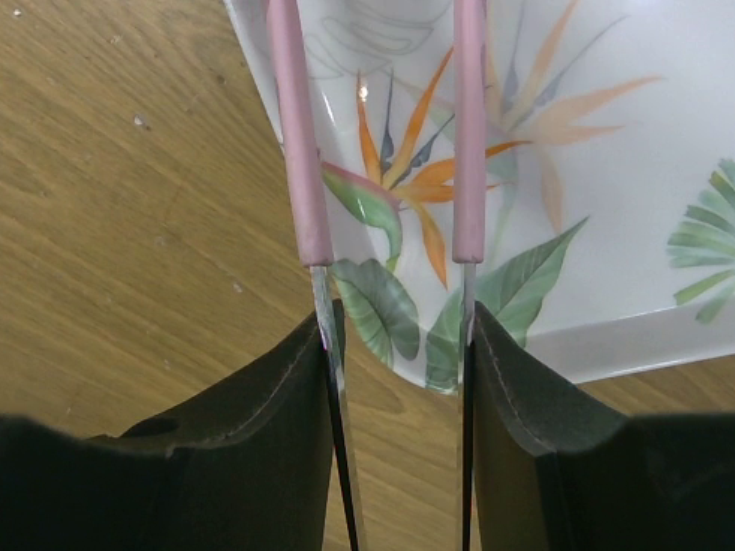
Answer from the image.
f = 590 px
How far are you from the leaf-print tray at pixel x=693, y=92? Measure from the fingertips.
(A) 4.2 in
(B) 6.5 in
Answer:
(A)
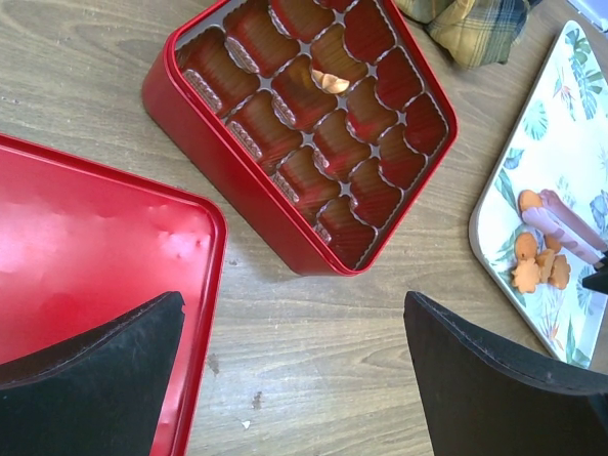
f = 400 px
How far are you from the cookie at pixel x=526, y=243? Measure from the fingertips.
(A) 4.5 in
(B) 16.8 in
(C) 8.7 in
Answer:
(B)
